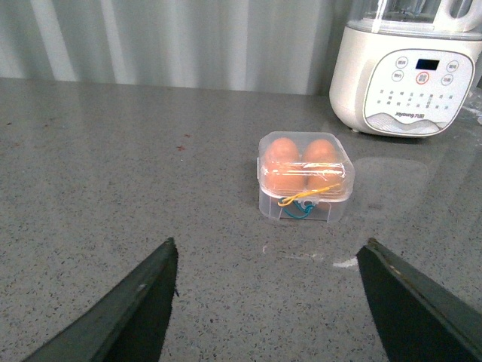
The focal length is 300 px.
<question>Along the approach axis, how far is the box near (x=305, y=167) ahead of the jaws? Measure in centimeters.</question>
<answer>19.9 cm.</answer>
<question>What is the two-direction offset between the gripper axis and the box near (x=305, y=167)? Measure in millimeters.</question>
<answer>Right: 58 mm / down: 69 mm.</answer>
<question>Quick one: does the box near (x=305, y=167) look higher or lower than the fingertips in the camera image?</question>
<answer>Higher.</answer>
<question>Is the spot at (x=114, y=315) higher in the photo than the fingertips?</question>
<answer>No.</answer>
